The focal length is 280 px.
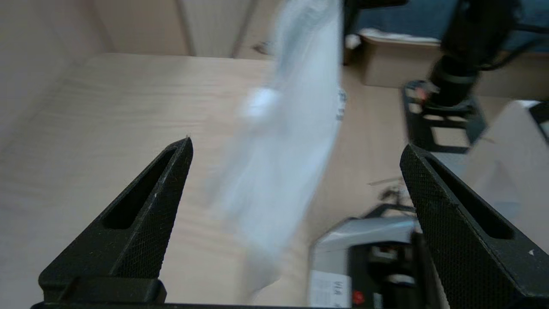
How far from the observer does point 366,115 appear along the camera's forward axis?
142.4cm

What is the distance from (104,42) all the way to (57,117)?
0.165m

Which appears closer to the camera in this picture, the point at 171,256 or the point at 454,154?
the point at 171,256

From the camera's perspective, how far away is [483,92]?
5.039 feet

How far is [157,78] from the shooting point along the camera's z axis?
407 millimetres

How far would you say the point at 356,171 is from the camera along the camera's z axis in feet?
3.971

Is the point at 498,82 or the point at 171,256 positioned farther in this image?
the point at 498,82

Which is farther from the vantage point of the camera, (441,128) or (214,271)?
(441,128)

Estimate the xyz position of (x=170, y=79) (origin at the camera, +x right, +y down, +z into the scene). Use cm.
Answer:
(-15.0, -11.5, 40.5)

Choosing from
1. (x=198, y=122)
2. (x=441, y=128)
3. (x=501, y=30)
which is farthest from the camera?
(x=441, y=128)

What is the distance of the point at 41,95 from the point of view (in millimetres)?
388

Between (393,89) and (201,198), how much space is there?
153.6 cm

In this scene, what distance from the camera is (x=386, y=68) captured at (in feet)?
4.733

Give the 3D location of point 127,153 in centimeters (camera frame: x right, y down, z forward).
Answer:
(-16.8, -0.6, 31.8)

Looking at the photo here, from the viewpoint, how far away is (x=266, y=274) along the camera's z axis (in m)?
0.239

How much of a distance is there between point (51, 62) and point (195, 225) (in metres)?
0.361

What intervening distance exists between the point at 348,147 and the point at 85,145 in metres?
1.113

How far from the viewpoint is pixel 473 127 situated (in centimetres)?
54.5

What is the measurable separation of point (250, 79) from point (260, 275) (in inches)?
10.62

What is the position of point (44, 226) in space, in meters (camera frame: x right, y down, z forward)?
(-0.216, 0.064, 0.261)

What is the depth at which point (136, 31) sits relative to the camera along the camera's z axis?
0.430m

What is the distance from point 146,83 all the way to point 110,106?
0.059m

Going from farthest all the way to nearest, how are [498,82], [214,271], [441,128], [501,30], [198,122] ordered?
[498,82], [441,128], [501,30], [198,122], [214,271]
